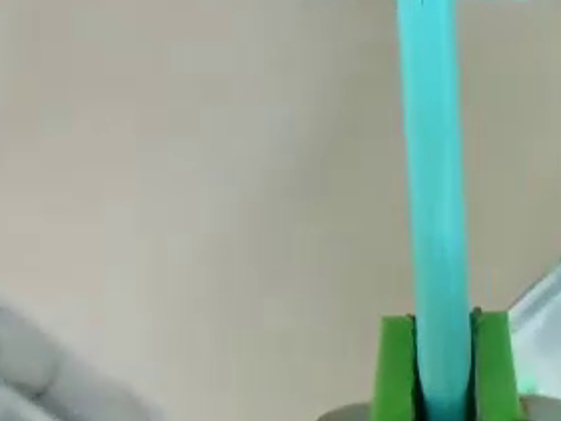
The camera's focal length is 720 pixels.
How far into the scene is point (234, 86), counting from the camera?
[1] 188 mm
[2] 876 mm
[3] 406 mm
[3]
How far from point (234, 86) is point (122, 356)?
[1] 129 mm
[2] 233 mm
[2]
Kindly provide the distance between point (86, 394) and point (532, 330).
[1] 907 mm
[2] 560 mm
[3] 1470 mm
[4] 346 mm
[3]
